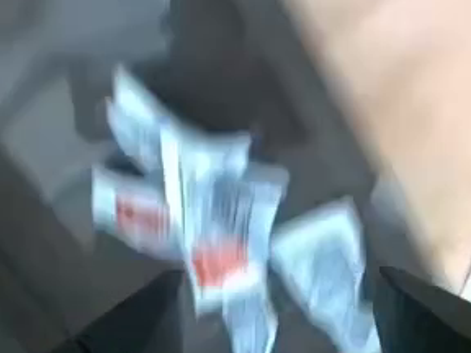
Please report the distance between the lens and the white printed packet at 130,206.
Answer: Its depth is about 185 millimetres.
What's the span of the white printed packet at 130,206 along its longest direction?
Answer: Probably 33 millimetres.
